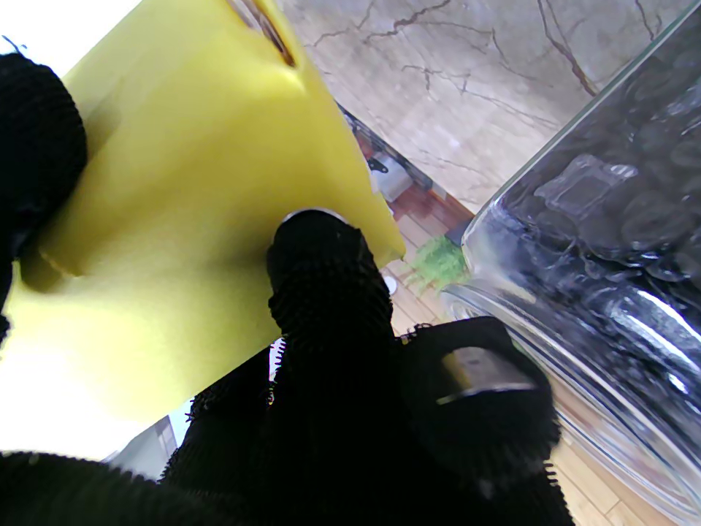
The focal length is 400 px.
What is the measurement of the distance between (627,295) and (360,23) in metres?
0.34

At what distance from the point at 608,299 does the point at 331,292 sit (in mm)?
68

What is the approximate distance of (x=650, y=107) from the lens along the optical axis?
0.11 meters

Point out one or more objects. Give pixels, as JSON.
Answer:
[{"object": "glass jar", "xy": [647, 212]}, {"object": "yellow wall", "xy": [179, 182]}]

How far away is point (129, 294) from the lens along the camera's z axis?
8.7 centimetres

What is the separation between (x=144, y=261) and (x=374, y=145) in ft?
2.15

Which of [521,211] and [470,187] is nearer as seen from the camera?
[521,211]

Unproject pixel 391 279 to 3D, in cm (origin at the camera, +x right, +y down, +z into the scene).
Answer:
(6.1, 2.5, 61.7)

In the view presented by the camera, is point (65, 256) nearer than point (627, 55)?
Yes

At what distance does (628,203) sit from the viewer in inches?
3.80

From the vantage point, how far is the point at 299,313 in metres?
0.07

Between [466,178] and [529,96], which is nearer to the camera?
[529,96]

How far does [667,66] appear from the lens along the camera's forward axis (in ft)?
0.38

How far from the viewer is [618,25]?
0.612ft

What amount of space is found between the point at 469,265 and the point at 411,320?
1.521ft

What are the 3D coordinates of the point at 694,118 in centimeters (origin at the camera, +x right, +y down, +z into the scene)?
(7.8, -3.3, 10.0)

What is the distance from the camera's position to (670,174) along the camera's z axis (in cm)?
9.5

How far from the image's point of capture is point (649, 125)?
0.11 metres
